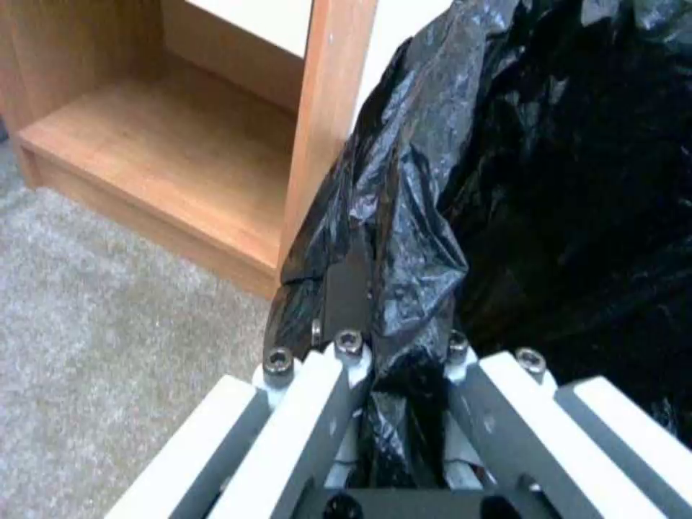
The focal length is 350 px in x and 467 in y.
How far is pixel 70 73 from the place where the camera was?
512mm

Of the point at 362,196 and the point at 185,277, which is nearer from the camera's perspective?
the point at 362,196

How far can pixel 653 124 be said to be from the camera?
0.554 ft

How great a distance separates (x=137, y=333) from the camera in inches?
17.02

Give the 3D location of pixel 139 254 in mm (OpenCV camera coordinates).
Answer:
(-291, -4, 495)

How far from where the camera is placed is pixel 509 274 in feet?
0.699

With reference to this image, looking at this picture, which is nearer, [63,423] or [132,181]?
[63,423]

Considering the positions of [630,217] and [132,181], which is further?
[132,181]

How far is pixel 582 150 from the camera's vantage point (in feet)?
0.594

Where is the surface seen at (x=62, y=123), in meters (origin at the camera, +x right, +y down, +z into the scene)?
(-0.404, -0.144, 0.498)

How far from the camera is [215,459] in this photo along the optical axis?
0.070 meters

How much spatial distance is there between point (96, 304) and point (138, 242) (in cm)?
9.1

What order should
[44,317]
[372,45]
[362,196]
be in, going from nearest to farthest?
[362,196], [44,317], [372,45]

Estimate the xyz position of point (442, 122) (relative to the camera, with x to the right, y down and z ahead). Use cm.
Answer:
(3.2, -3.3, 11.5)

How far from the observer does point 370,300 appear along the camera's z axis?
0.110 m

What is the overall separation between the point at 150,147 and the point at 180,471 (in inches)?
21.44

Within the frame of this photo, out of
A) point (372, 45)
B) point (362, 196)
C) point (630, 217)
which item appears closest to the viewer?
point (362, 196)

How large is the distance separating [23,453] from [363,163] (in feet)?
1.336

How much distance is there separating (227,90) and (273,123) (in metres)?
0.111

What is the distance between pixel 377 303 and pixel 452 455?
37 mm

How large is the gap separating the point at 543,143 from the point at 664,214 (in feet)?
0.222

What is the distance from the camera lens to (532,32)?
0.152 meters

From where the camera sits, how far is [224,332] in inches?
18.17
